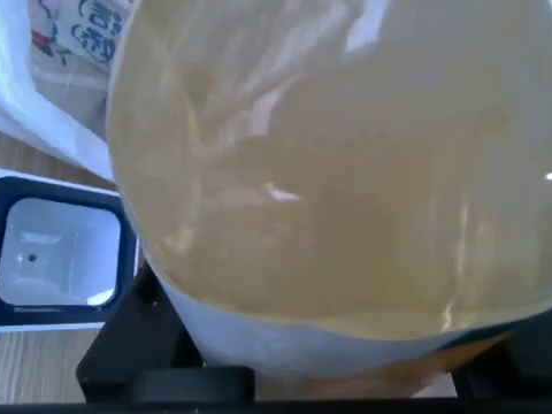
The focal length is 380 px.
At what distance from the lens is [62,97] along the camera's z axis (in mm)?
317

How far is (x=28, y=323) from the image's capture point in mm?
218

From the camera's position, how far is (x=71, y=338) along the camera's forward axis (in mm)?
290

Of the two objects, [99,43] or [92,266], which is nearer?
[92,266]

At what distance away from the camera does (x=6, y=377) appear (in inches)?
10.06

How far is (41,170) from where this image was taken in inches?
11.51

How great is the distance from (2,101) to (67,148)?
1.76 inches

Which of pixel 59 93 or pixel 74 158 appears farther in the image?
pixel 59 93

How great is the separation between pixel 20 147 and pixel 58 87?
6.4 centimetres

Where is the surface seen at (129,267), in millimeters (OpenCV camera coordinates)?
(-104, 43, 270)

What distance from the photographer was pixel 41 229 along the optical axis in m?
0.236

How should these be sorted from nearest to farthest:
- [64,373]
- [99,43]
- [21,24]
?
1. [21,24]
2. [64,373]
3. [99,43]

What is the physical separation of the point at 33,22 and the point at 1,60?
0.371 ft

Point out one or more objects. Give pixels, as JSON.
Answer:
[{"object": "bottle", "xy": [373, 161]}]

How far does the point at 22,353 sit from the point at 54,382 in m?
0.033

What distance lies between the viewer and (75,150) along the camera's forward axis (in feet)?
0.813

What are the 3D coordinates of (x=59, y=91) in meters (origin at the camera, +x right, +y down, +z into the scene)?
(-0.181, -0.097, 0.315)

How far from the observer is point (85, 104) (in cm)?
33.0
